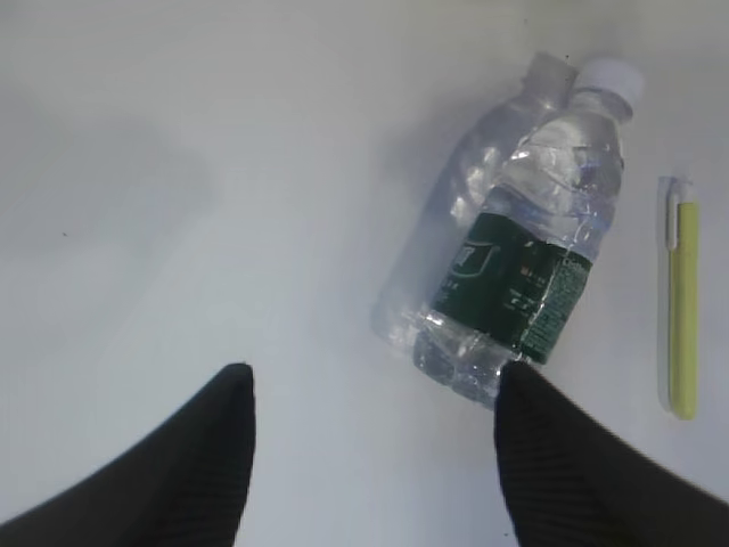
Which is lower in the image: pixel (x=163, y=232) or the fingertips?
The fingertips are lower in the image.

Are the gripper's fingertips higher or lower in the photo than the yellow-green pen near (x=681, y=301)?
The gripper's fingertips are lower in the photo.

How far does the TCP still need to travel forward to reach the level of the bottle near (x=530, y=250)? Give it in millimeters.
I'd say 135 millimeters.

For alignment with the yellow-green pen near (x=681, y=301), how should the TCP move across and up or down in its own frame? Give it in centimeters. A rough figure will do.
Shift 17 centimeters right and 6 centimeters down.

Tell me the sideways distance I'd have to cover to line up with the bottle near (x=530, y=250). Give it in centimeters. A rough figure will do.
Around 7 centimeters right.

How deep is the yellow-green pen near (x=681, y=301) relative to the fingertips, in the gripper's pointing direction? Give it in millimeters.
Something like 178 millimeters.

